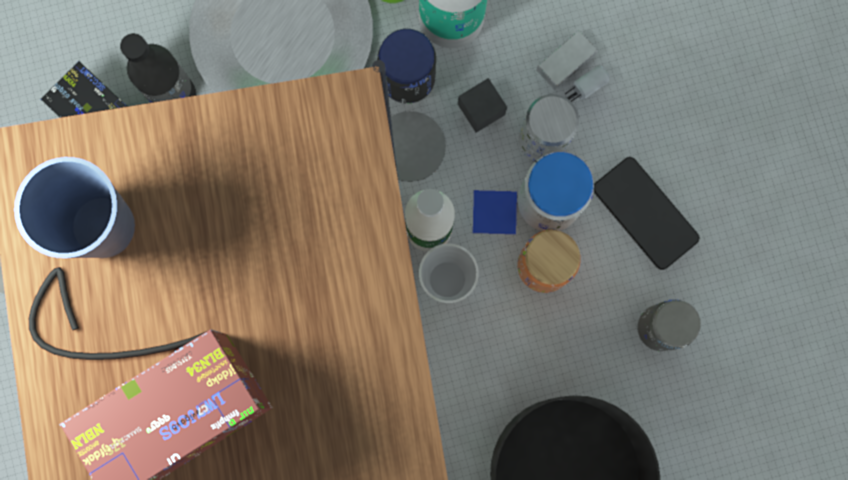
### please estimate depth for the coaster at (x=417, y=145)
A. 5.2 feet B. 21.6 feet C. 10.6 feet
A.

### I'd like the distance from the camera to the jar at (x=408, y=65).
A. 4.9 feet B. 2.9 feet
A.

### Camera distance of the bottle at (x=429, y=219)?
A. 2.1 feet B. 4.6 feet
B.

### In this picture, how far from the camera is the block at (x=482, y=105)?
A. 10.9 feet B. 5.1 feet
B.

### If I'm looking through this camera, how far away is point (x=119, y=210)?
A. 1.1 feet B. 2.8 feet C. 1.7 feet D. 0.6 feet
B.

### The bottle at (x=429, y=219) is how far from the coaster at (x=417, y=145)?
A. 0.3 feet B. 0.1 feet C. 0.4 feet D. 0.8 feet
D.

